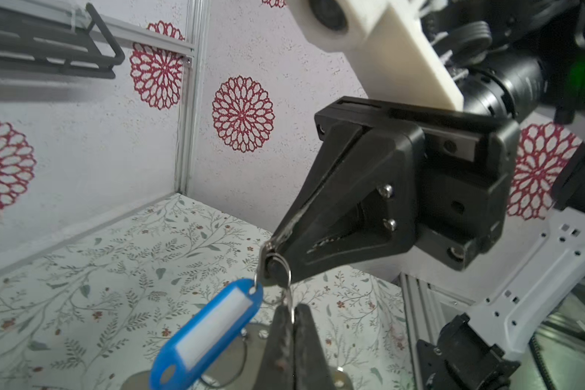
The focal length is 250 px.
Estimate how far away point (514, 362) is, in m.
0.34
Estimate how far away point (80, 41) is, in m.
0.43
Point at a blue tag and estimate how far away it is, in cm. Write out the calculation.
Location: (200, 341)
Opposite edges: (188, 321), (221, 353)
Apparent span = sqrt((221 - 188)**2 + (353 - 321)**2) = 46 px
True span ~ 1.7 cm
Distance from the camera = focal length * true span / apparent span = 250 * 1.7 / 46 = 9.2 cm
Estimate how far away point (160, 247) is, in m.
0.57
